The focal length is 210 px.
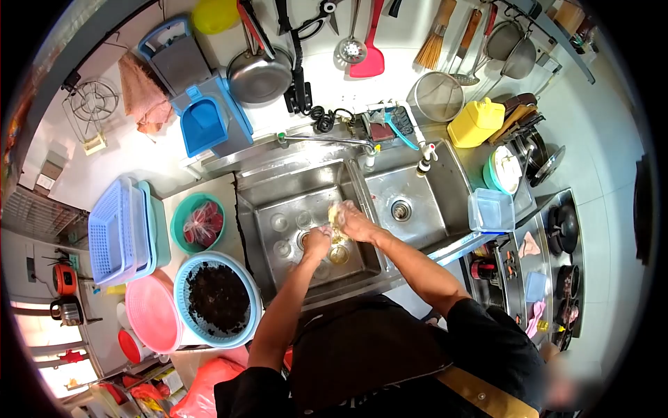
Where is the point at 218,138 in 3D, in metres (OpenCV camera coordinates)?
(-0.207, -0.141, 0.362)

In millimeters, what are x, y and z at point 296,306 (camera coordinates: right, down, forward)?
(-65, 215, 445)

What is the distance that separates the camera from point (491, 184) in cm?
75.9

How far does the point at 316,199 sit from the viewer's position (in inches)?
41.14

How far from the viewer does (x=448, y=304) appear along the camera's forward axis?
34.5 cm

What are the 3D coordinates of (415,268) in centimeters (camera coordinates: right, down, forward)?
(19.5, 12.5, 42.0)

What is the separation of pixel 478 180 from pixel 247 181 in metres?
1.02

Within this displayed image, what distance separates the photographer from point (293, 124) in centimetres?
64.4

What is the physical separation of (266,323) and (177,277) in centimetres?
41.6

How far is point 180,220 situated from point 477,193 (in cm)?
115.3

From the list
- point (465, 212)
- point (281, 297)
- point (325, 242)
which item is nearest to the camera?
point (281, 297)

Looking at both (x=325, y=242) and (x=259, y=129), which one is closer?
(x=325, y=242)

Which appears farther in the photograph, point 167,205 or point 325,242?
point 167,205

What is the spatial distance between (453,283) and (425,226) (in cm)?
74.5

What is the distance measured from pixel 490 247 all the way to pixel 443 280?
3.569ft

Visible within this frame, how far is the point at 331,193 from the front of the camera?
3.503 ft

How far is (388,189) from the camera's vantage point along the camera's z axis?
109.3cm

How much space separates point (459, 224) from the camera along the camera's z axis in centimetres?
95.4

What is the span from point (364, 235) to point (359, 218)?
0.05 meters

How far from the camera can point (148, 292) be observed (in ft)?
2.12

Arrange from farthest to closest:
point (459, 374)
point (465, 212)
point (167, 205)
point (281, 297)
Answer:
point (465, 212) > point (167, 205) > point (281, 297) > point (459, 374)

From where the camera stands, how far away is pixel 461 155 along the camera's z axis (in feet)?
2.77

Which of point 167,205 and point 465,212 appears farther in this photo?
point 465,212
